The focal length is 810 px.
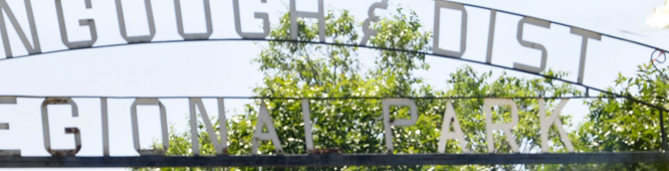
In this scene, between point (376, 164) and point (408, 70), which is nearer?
point (376, 164)

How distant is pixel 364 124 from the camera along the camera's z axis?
12917mm

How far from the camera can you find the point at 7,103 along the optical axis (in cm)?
466

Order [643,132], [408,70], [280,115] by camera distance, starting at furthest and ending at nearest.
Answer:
[408,70] > [280,115] > [643,132]

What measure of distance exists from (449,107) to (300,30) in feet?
33.3

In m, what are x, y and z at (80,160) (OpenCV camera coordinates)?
(-1.39, 0.41, 4.36)

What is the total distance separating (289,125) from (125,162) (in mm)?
7996

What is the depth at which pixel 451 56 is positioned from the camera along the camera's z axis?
551cm

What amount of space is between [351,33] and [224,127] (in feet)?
37.1

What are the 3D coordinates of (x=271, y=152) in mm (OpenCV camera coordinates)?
(-921, 978, 11818)

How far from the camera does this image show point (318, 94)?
1355cm

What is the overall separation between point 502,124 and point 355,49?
35.3 ft

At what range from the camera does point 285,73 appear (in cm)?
1542

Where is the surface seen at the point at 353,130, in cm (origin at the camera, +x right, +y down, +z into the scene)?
(29, 71, 1286)

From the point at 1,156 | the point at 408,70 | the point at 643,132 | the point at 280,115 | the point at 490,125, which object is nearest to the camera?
the point at 1,156

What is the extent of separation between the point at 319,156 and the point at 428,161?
60 centimetres

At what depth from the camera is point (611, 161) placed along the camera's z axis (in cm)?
480

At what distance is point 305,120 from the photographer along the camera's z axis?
5035 millimetres

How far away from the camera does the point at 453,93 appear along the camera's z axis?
15704 millimetres

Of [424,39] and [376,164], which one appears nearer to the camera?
[376,164]

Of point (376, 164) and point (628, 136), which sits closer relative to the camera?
point (376, 164)

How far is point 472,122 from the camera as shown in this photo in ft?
45.9

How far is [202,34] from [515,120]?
205 centimetres
